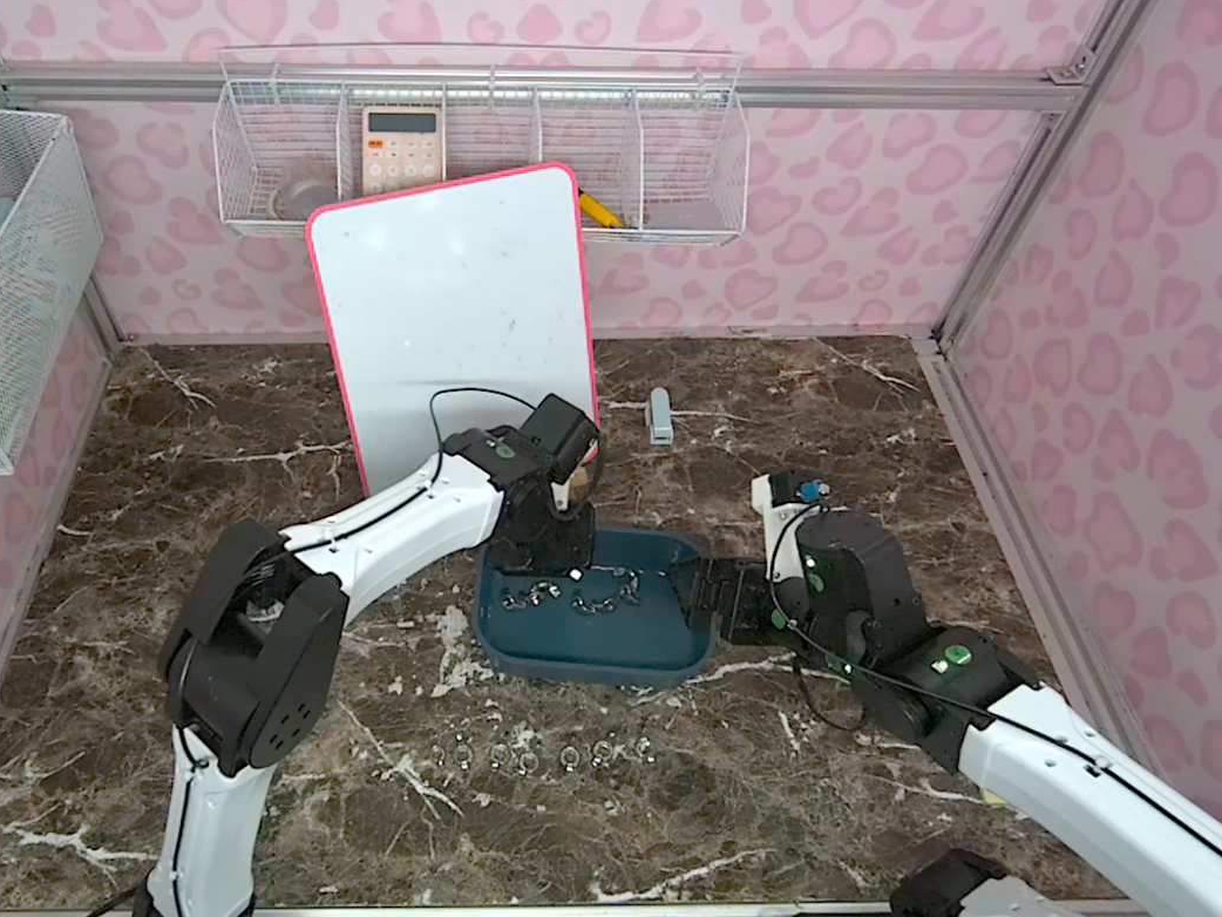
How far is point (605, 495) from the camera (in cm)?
106.4
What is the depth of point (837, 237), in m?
1.16
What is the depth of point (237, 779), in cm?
53.4
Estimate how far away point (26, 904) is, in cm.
78.7
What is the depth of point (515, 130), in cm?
104.1
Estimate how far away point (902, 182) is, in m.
1.09
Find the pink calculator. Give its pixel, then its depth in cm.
(401, 143), 96.2 cm
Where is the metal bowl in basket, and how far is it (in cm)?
(300, 197), 94.8 cm
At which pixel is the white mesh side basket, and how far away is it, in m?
(7, 230), 0.793 m
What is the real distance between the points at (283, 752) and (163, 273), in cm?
82.7
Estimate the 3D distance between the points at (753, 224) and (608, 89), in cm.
30.4
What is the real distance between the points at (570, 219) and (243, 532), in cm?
52.1
